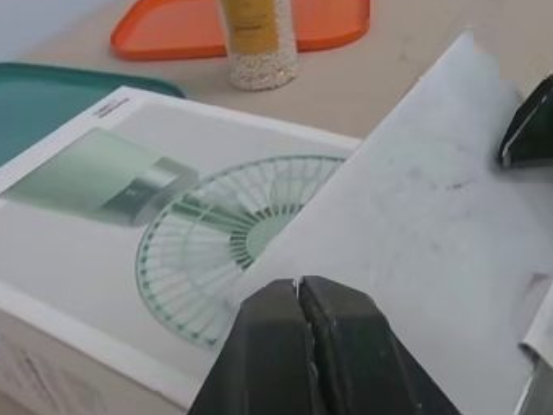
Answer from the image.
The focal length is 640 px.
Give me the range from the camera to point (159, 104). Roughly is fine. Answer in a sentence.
It's 31 centimetres away.
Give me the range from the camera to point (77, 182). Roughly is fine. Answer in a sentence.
It's 27 centimetres away.
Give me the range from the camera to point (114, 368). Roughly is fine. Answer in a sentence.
It's 19 centimetres away.
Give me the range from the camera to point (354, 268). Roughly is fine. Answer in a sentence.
It's 16 centimetres away.
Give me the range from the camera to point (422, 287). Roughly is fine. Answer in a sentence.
It's 17 centimetres away.
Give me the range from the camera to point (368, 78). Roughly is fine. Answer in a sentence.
It's 49 centimetres away.
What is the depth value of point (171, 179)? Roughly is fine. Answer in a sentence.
I'd estimate 26 centimetres.
